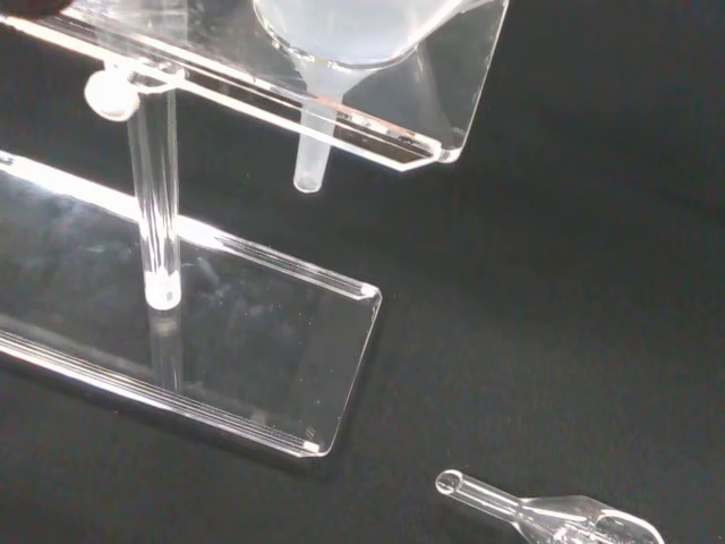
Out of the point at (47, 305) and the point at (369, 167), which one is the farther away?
That would be the point at (369, 167).
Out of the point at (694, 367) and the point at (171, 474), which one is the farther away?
That would be the point at (694, 367).
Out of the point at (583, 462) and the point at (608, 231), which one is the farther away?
That would be the point at (608, 231).
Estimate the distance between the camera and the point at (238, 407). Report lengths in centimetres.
It's about 31.6 cm away.
